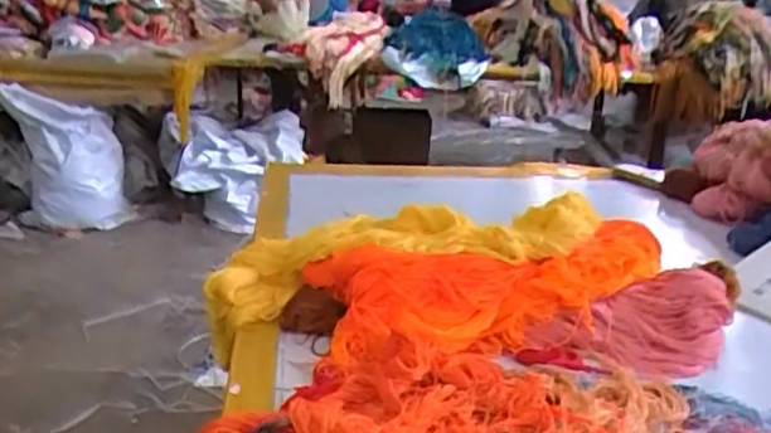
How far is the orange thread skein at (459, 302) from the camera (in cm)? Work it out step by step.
Edge pixels: (307, 283), (660, 246)
Physical size ≈ 39.2 cm
Size in pixels = √((660 − 307)² + (283 − 246)²) = 355 px
Focal length ≈ 720 px
Distance = focal length × physical size / size in pixels = 720 × 39.2 / 355 = 79.5 cm
